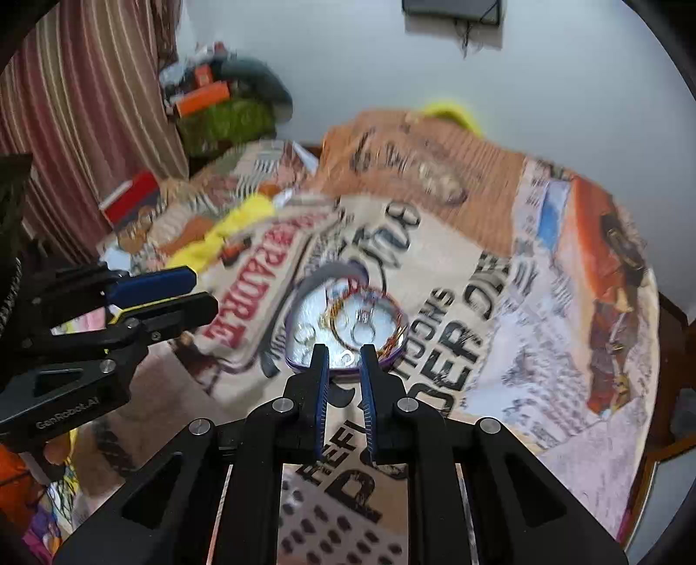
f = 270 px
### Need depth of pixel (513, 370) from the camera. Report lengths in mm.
203

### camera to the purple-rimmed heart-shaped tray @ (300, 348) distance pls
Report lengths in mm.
215

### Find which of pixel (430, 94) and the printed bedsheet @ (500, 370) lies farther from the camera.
pixel (430, 94)

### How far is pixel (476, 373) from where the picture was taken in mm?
213

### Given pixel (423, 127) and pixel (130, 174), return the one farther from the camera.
pixel (130, 174)

